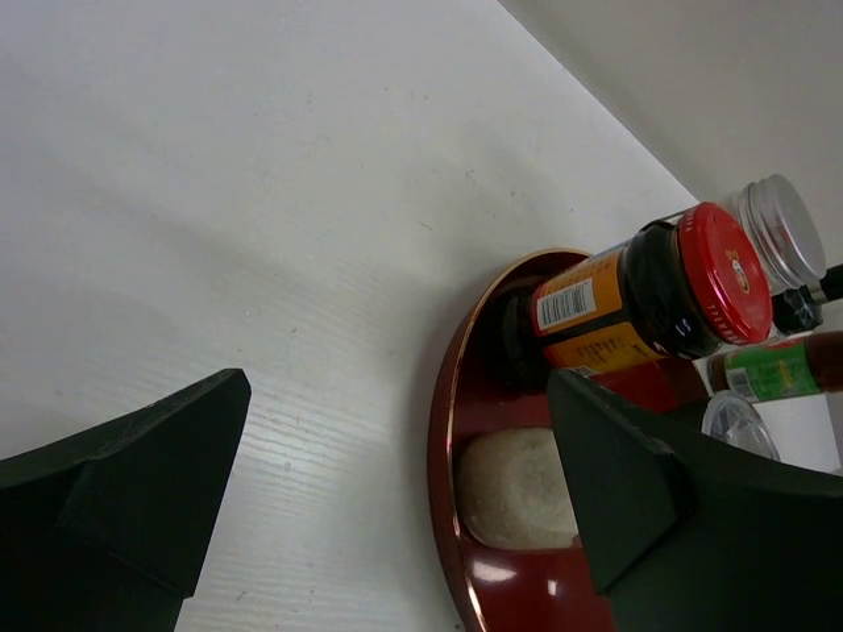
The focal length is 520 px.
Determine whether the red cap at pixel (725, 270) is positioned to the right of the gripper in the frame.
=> yes
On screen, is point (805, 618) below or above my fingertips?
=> Point (805, 618) appears below the fingertips in the photo.
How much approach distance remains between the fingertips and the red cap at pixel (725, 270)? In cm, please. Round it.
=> Approximately 7 cm.
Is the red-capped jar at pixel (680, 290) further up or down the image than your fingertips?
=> The red-capped jar at pixel (680, 290) is further up in the image.
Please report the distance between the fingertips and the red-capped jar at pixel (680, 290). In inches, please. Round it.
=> Estimated at 5 in.
